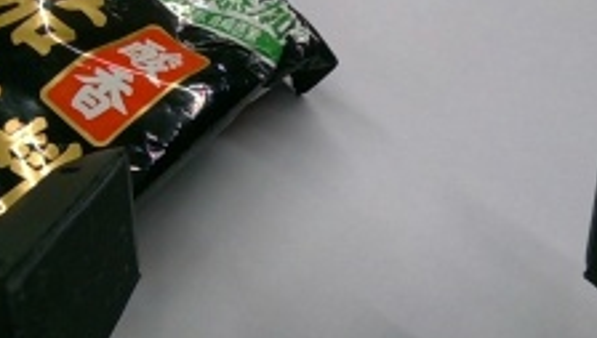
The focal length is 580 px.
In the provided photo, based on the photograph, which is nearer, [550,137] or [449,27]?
[550,137]

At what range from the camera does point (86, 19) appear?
120mm

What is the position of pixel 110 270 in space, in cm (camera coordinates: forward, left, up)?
(8.0, 2.6, -1.4)

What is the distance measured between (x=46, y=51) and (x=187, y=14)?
3.2cm

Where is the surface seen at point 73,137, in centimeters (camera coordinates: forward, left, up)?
(10.8, 4.2, 0.6)

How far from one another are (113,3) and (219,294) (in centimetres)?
6.7

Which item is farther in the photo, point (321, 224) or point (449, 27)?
point (449, 27)

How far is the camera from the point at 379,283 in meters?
0.132

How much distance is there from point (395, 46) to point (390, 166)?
0.049 m

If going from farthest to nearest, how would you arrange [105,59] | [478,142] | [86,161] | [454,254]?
[478,142]
[454,254]
[105,59]
[86,161]

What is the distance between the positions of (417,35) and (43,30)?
4.59 inches

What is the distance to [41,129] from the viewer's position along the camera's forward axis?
4.23 inches

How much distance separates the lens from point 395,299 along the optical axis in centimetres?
13.0

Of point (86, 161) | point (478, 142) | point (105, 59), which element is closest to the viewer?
point (86, 161)

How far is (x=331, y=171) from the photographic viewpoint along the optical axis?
0.490 feet

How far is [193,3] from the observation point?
0.432 feet

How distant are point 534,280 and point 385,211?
38mm

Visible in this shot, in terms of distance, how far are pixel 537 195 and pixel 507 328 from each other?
0.134ft

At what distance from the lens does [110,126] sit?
111 millimetres

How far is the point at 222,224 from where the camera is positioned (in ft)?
0.445

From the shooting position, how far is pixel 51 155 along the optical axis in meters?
0.106

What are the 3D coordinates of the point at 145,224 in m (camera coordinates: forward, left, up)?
(0.133, 0.035, -0.013)

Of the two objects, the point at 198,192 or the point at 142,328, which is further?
the point at 198,192
